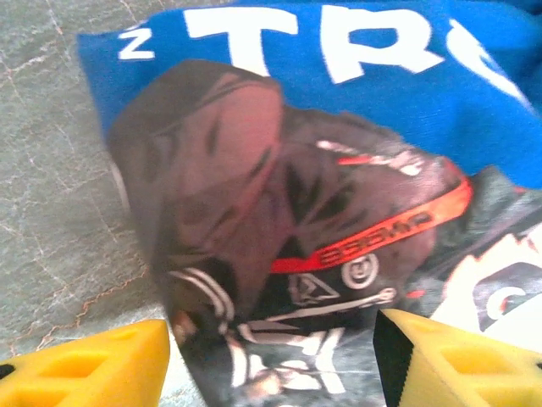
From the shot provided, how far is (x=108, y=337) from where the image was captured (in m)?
0.079

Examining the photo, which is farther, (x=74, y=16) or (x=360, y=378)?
(x=360, y=378)

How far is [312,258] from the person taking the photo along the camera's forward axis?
3.83 inches

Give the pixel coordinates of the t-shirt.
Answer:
(381, 93)

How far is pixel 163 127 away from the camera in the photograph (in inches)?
3.69

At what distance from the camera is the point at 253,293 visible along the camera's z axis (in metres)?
0.099

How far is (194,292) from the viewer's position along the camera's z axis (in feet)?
0.324

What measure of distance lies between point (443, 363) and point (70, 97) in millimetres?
112

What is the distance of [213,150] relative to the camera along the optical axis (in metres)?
0.093

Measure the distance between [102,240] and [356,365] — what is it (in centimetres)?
9.1

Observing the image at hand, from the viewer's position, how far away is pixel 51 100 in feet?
0.301

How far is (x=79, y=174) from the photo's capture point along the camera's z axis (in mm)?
97

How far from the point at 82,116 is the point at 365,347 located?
11.1 cm

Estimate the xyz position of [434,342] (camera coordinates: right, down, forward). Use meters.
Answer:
(0.036, 0.030, 0.071)

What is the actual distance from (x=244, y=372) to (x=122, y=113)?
8.8cm

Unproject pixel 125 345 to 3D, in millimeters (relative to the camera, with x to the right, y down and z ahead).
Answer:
(-32, 32, 74)
